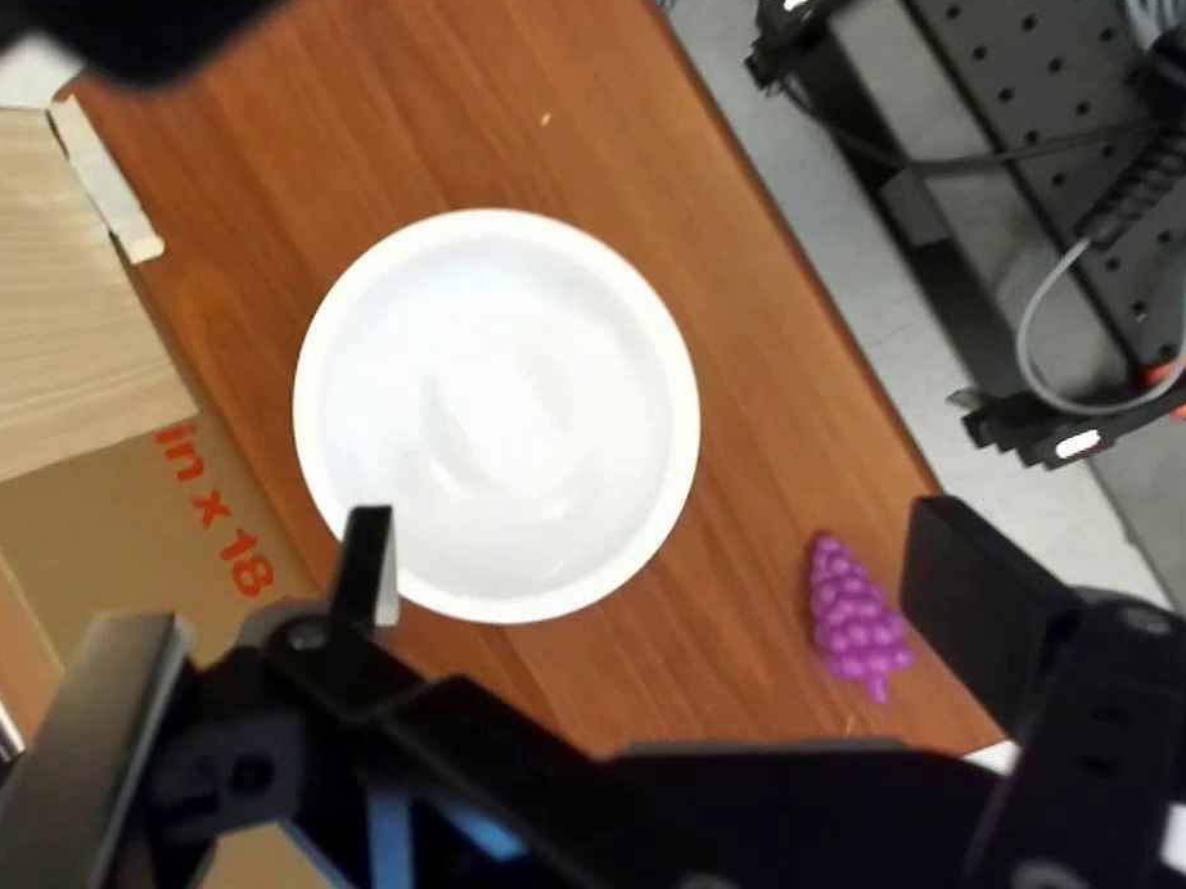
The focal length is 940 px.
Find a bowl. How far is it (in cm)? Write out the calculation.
Pixel: (504, 601)
Opposite edges: (343, 273), (653, 554)
Span in pixels = √((653 − 343)² + (554 − 273)²) = 418 px
Actual span ≈ 21.8 cm
Depth = focal length × actual span / span in pixels = 940 × 21.8 / 418 = 49.0 cm
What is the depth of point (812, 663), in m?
0.53
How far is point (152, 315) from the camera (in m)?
0.61
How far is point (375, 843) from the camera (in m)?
0.10
